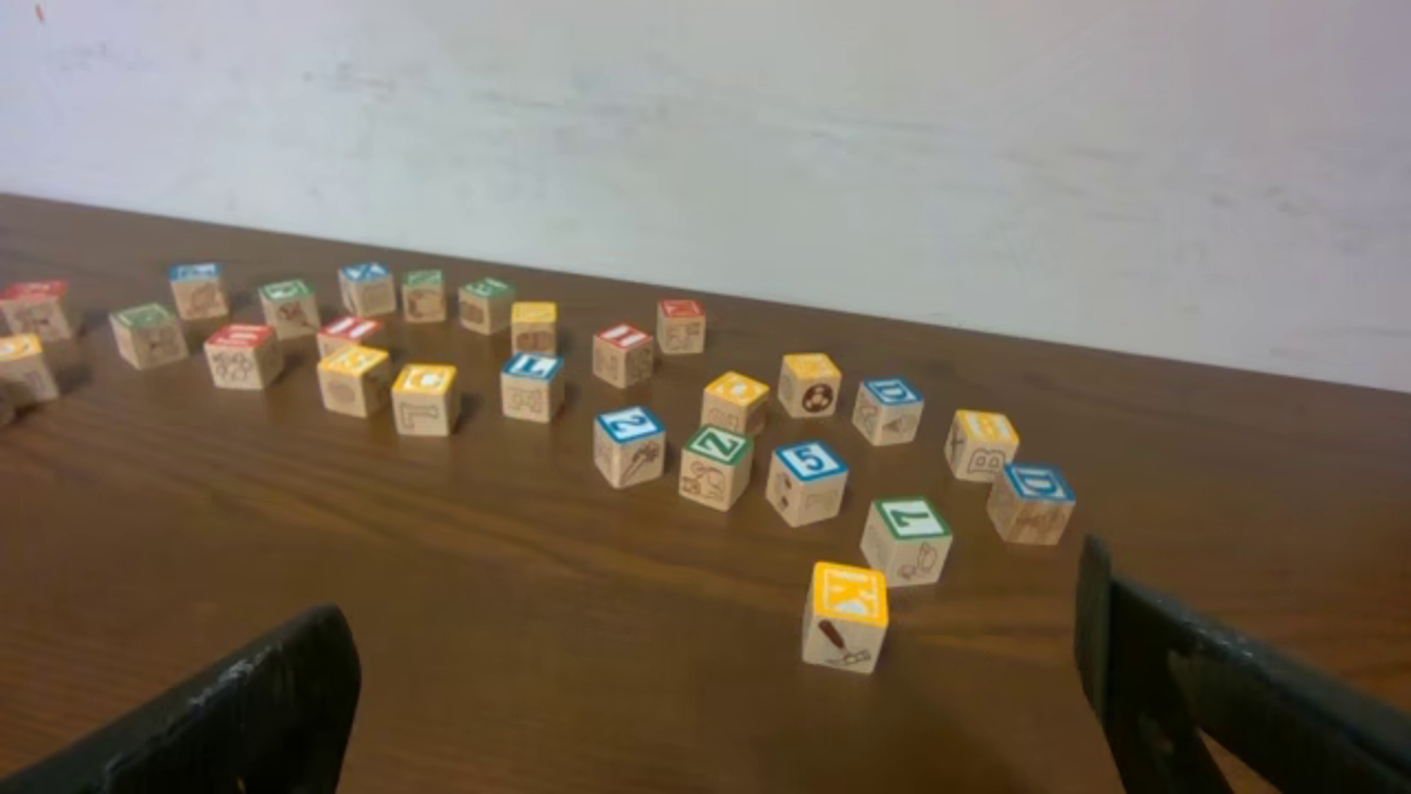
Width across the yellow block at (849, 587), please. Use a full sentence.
The width of the yellow block at (849, 587) is 30 mm.
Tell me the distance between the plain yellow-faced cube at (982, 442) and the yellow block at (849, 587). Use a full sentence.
Measured in 3D, the distance from the plain yellow-faced cube at (982, 442) to the yellow block at (849, 587) is 158 mm.
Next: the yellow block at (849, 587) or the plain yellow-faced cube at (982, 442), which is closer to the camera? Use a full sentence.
Looking at the yellow block at (849, 587) and the plain yellow-faced cube at (982, 442), what sits nearer the lens is the yellow block.
